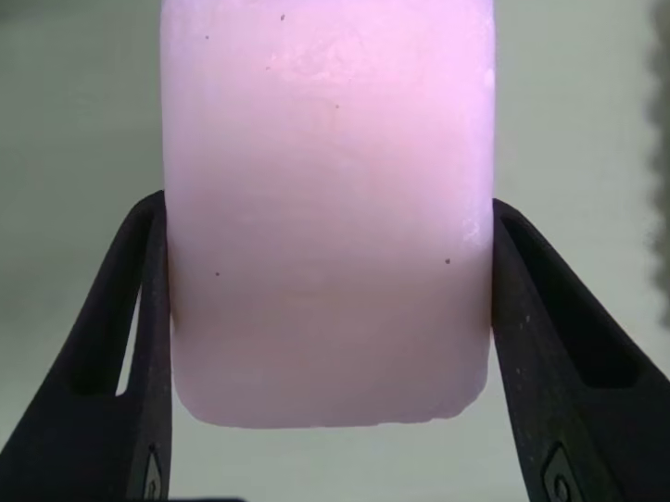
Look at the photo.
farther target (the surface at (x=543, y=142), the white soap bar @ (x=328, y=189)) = the surface at (x=543, y=142)
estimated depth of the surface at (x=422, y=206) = 11 cm
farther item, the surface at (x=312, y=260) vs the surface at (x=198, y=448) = the surface at (x=198, y=448)
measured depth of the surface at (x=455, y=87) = 11 cm
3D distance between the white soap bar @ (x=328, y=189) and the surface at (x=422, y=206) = 2 cm
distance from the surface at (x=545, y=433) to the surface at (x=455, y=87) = 6 cm
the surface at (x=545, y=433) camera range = 10 cm
